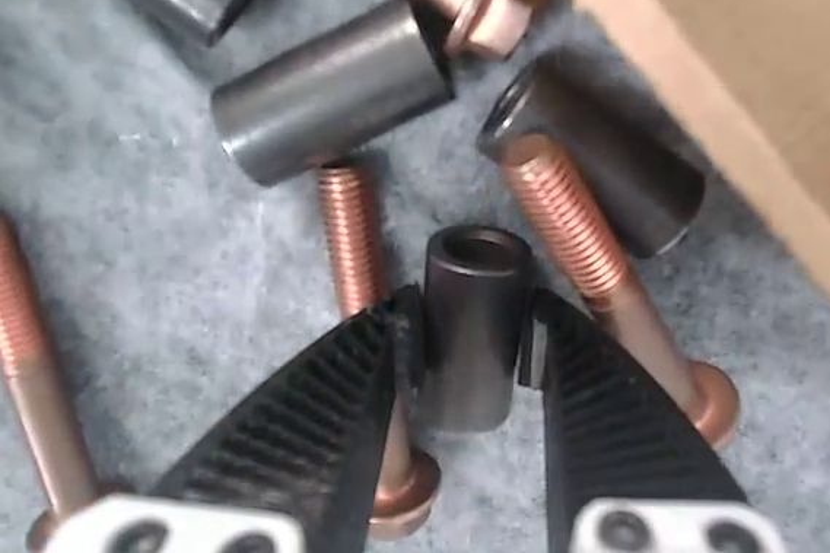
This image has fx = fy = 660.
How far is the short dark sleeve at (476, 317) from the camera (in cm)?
11.5
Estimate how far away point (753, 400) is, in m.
0.136
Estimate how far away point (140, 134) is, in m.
0.115
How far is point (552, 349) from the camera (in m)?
0.107
